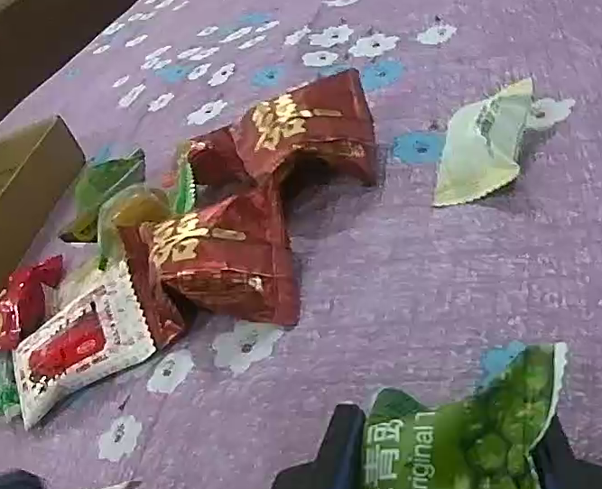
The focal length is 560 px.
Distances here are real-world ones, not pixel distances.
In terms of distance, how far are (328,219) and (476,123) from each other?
0.208 feet

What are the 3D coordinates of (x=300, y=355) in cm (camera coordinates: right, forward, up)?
(-0.1, 16.7, -3.3)

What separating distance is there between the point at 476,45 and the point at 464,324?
16.3cm

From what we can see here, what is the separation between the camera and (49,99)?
0.510m

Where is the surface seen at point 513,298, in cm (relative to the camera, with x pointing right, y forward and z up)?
(5.9, 14.6, -1.5)

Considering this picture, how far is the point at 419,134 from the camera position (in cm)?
21.8

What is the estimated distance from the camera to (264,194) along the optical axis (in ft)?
0.671

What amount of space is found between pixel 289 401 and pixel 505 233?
8.4 cm

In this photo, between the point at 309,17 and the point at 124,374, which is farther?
the point at 309,17

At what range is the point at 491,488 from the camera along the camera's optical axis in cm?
8.3

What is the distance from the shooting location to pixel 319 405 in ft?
0.495

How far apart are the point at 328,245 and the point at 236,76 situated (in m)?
0.184

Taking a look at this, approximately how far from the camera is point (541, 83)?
20.9cm

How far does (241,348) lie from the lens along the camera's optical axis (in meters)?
0.179

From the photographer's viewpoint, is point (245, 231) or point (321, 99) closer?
point (245, 231)

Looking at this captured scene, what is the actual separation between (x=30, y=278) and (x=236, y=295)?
0.129 meters

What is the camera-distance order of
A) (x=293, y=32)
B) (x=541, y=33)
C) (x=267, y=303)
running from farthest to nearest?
1. (x=293, y=32)
2. (x=541, y=33)
3. (x=267, y=303)

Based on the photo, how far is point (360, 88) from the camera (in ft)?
0.721

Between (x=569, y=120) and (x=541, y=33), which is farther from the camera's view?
(x=541, y=33)

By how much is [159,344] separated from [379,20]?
0.227 m

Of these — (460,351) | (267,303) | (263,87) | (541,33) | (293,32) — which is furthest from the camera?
(293,32)

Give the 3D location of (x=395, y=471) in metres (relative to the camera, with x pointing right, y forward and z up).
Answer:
(0.016, 0.094, -0.041)

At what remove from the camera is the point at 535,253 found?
0.153 meters
